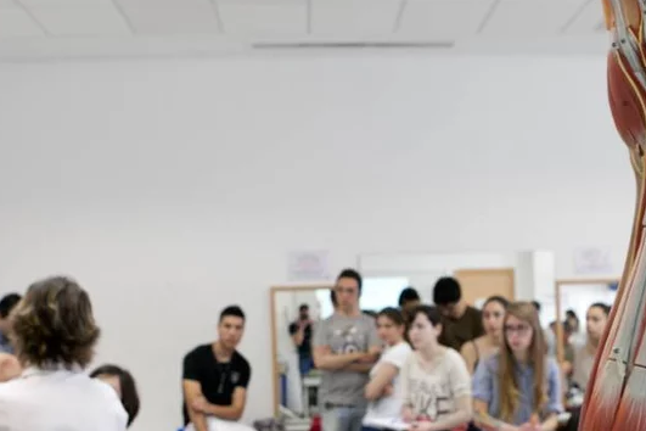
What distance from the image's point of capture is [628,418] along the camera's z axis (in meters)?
0.84

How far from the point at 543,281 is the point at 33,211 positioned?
381 centimetres

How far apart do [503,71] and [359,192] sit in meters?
1.45

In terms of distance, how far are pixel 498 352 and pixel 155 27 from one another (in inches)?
123

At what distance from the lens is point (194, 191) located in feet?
19.0

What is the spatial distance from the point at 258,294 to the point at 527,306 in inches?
104

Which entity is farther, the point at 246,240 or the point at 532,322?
the point at 246,240

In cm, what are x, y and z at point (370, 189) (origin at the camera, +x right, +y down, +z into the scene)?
(36, -19, 581)

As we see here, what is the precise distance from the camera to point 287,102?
5.88 metres

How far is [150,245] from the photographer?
5765mm

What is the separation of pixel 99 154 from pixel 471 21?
2841 mm

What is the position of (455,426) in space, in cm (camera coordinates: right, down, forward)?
(69, 110, 389)

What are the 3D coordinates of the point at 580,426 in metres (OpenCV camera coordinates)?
(0.32, 0.26, 0.92)

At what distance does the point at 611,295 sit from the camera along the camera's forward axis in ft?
18.5

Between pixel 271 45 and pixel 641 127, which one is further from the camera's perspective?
pixel 271 45

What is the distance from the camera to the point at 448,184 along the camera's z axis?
5797mm

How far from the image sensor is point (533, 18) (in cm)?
506

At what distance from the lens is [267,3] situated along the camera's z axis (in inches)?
188

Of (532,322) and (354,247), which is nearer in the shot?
(532,322)

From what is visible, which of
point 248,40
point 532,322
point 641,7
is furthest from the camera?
point 248,40

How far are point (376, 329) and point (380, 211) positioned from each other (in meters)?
1.14

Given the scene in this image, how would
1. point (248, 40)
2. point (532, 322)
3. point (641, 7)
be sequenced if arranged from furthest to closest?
1. point (248, 40)
2. point (532, 322)
3. point (641, 7)

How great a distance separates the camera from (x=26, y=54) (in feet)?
19.0
